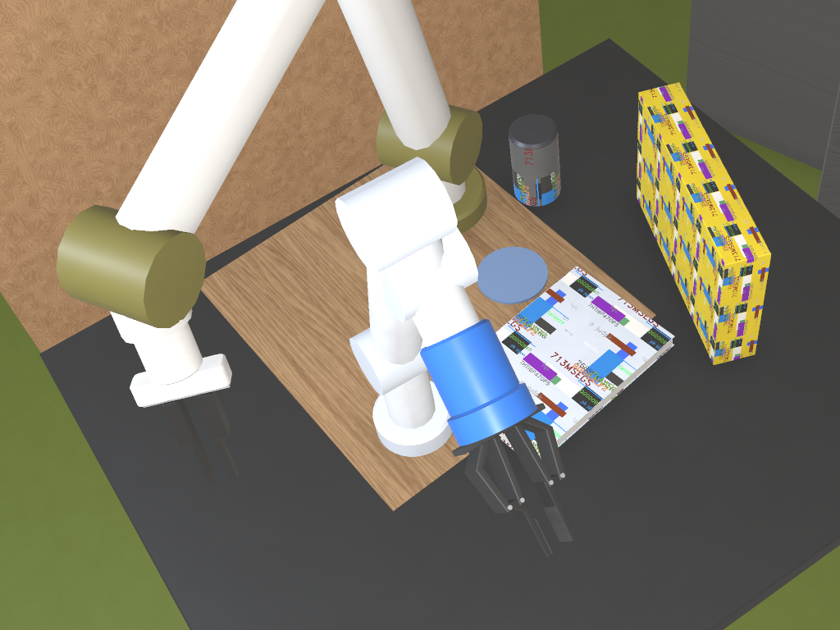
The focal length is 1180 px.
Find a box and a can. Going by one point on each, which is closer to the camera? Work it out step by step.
Box: at (700, 224), depth ≈ 135.9 cm
Can: at (535, 160), depth ≈ 157.8 cm
Compare the depths: 135.9 < 157.8
Closer to the camera: box
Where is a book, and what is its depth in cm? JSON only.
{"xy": [579, 350], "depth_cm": 147.6}
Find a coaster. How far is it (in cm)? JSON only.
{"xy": [512, 275], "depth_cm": 158.3}
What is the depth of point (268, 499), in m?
1.428
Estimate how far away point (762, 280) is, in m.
1.343
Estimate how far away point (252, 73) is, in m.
1.163
